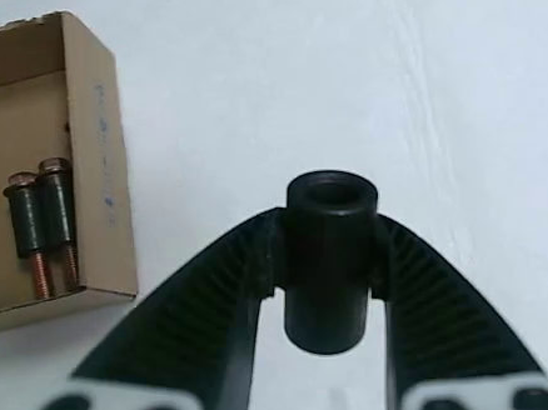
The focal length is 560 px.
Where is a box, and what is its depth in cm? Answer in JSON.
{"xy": [98, 160], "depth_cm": 29.6}
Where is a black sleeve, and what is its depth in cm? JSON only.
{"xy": [328, 268], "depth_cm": 12.3}
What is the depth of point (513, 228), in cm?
29.5
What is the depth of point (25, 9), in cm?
38.2
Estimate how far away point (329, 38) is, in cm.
34.7
